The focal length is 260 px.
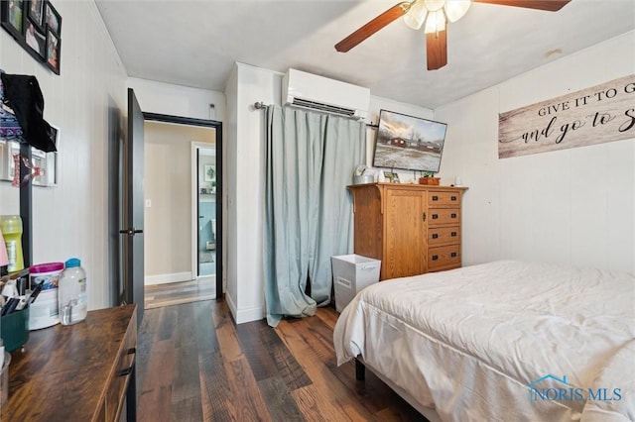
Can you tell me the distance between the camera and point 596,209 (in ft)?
7.11

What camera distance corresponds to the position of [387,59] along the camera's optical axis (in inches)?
91.8

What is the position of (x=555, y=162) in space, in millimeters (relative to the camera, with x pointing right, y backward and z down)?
(2225, -2412, -451)

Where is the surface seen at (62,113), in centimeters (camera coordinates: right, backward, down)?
(-126, -127, -48)

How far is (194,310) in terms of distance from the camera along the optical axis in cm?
267

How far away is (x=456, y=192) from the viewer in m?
3.15

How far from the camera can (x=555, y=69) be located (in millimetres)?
2387

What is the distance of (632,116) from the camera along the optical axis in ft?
6.49

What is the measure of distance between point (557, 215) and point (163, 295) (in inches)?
168

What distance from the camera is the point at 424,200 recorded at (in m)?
2.87

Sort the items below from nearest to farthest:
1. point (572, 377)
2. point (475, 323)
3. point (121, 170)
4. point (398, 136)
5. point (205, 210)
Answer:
point (572, 377) → point (475, 323) → point (121, 170) → point (398, 136) → point (205, 210)

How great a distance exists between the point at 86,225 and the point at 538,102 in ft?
12.6

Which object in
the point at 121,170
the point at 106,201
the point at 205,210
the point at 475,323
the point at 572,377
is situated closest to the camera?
the point at 572,377

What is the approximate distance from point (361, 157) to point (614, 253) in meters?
2.28

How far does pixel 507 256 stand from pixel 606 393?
2526 millimetres

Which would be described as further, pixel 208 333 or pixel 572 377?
pixel 208 333

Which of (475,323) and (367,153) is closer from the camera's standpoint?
(475,323)

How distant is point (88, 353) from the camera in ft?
2.30

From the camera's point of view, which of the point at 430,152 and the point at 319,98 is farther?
the point at 430,152

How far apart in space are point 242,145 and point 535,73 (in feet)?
9.60

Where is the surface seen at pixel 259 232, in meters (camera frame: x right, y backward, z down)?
(-0.57, -2.53, 0.21)

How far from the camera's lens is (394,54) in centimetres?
226

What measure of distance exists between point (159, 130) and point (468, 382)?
413cm
